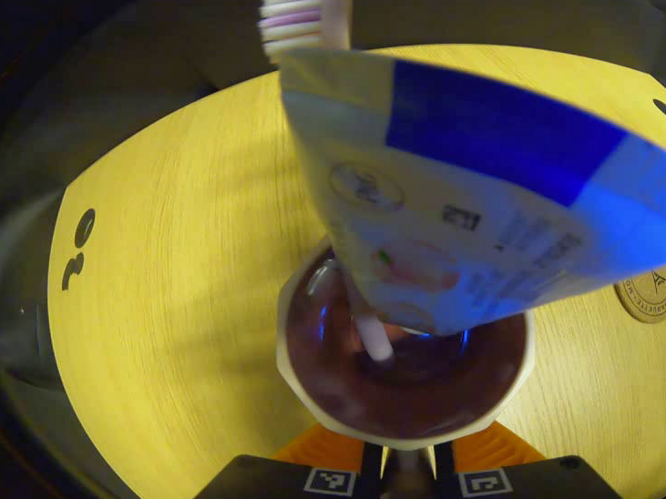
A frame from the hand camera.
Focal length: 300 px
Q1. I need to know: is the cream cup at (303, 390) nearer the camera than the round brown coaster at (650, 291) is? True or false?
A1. True.

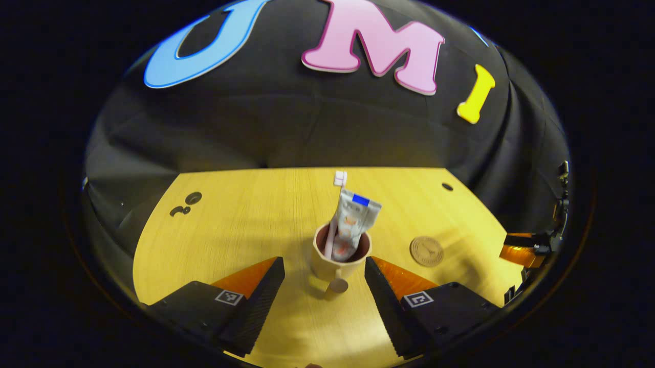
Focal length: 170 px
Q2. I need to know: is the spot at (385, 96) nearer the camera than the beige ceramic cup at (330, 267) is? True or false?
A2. False.

